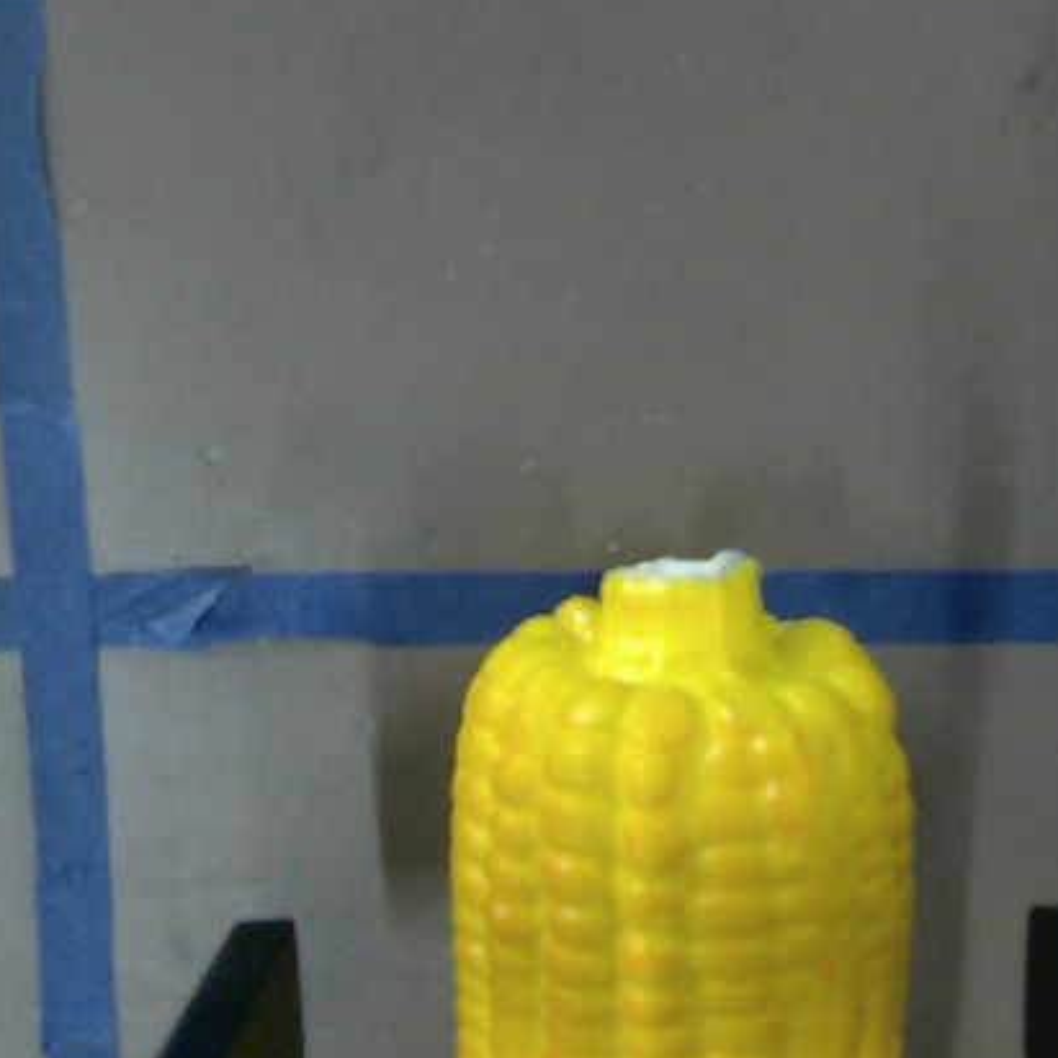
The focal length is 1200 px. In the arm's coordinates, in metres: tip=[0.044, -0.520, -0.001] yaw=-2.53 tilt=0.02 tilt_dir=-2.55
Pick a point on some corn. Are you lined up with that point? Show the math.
Corn: pixel (683, 868)
Going straight down, the gripper lands at: (655, 941)
Gap right in the image ≈ 0.000 m
Gap up in the image ≈ 0.027 m
Image right, in the arm's axes = (cos(yaw), sin(yaw)) = (cos(-2.53), sin(-2.53)) = (-0.819, -0.574)
Image up, in the arm's axes = (-sin(yaw), cos(yaw)) = (0.574, -0.819)
Move = gap right * image right + gap up * image up = 0.000 * (-0.819, -0.574) + 0.027 * (0.574, -0.819) = (0.015, -0.022) m
New position = tip + move = (0.044, -0.520) + (0.015, -0.022) = (0.059, -0.542) m
Length of the move = sqrt(0.015^2 + (-0.022)^2) = 0.027 m
Lined up (within 0.02 m)? 0.027 >= 0.02, so no
